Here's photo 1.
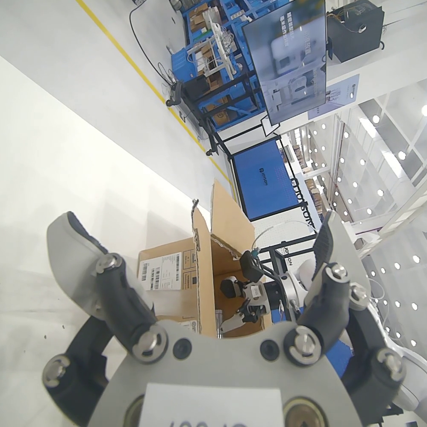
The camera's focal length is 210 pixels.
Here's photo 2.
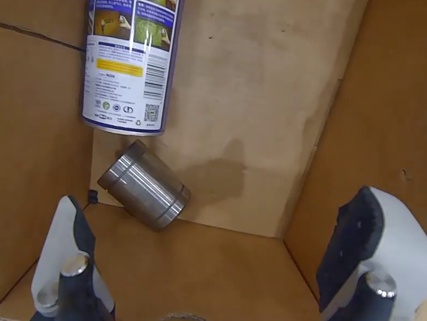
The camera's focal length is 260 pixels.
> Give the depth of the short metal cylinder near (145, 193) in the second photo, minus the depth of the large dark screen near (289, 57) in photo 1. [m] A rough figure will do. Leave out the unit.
-2.0
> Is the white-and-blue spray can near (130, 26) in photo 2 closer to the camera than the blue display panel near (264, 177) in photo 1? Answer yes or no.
Yes.
